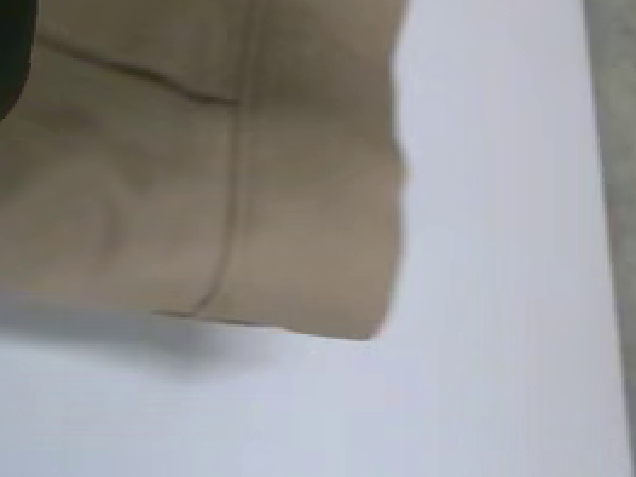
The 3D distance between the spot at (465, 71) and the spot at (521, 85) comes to 6.6 centimeters.
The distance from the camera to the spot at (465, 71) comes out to 44.1 centimeters.
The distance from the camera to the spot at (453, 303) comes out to 41.5 centimeters.
